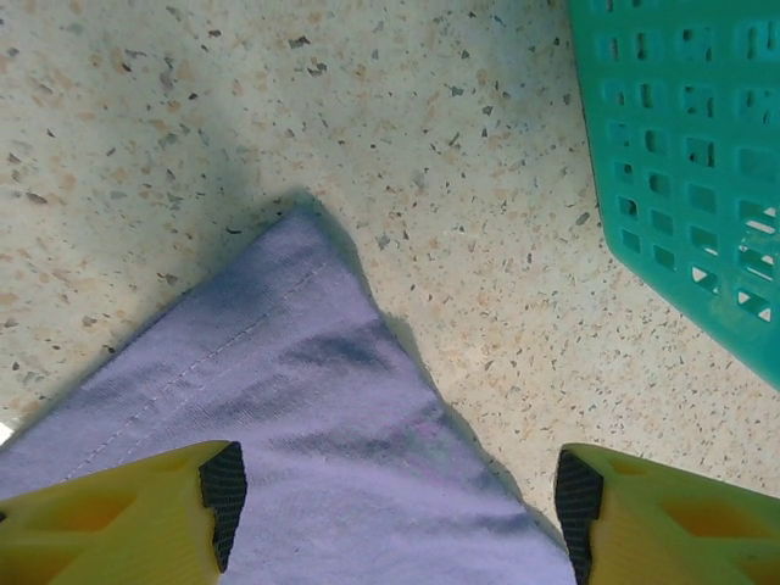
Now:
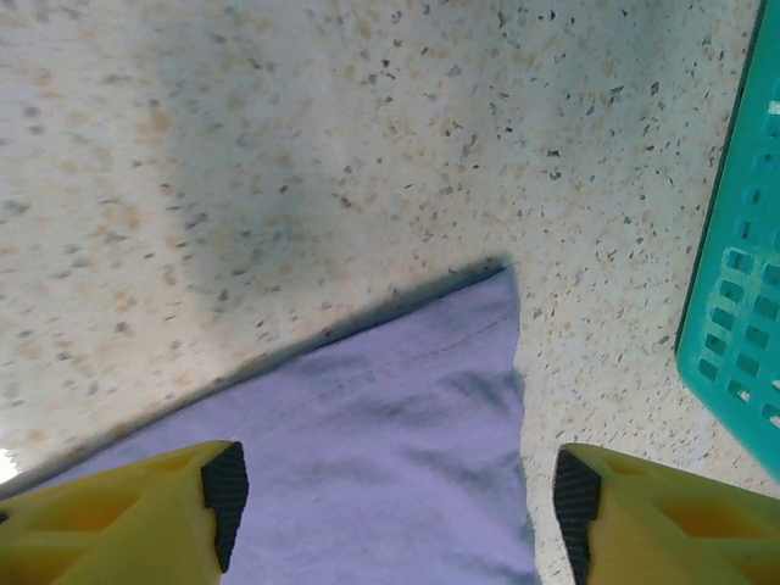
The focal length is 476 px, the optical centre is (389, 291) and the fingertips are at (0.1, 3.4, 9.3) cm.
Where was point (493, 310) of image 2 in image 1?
[298, 261]
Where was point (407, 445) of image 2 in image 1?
[279, 436]
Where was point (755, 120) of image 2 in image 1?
out of view
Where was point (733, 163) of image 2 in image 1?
out of view
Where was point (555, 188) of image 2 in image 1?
[325, 85]
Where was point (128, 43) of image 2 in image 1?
out of view
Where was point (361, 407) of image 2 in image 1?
[194, 414]
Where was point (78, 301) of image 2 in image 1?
out of view
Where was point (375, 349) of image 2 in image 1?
[168, 350]
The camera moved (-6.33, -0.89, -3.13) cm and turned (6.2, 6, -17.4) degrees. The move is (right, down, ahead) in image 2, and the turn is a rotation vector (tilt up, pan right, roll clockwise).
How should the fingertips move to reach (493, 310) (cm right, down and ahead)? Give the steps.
In image 1: (298, 261)
Lens distortion: small
Corrected for the turn = (298, 261) rotated by (-6.2, -6, 17.4) degrees = (252, 278)
Disparity in x = 252 − 493 = -241 px
Pixels from centre = 252 − 389 = -137 px
Depth = (focal length × move right − pixels from centre × move ahead) ÷ disparity = (476 × (-6.33) − (-137) × (-3.13)) ÷ (-241) = (-3013.08 − 428.81) ÷ (-241) = -3441.89 ÷ (-241) = 14.3 cm
Right of the camera = (x − centre x) × depth ÷ focal length = (493 − 389) × 14.3 ÷ 476 = 3.1 cm
Down from the camera = (y − centre y) × depth ÷ focal length = (310 − 291) × 14.3 ÷ 476 = 0.6 cm
Offset = (right, down, depth) − fingertips = (3.1, 0.6, 14.3) − (0.1, 3.4, 9.3) = (3.0, -2.8, 5.0) cm
Between the fingers? no
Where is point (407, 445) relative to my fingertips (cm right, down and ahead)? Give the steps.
In image 1: (279, 436)
Lens distortion: small
Corrected for the turn = (279, 436) rotated by (-6.2, -6, 17.4) degrees = (171, 449)
Disparity in x = 171 − 407 = -236 px
Pixels from centre = 171 − 389 = -218 px
Depth = (focal length × move right − pixels from centre × move ahead) ÷ disparity = (476 × (-6.33) − (-218) × (-3.13)) ÷ (-236) = (-3013.08 − 682.34) ÷ (-236) = -3695.42 ÷ (-236) = 15.7 cm
Right of the camera = (x − centre x) × depth ÷ focal length = (407 − 389) × 15.7 ÷ 476 = 0.6 cm
Down from the camera = (y − centre y) × depth ÷ focal length = (445 − 291) × 15.7 ÷ 476 = 5.1 cm
Offset = (right, down, depth) − fingertips = (0.6, 5.1, 15.7) − (0.1, 3.4, 9.3) = (0.5, 1.7, 6.4) cm
Between the fingers? no
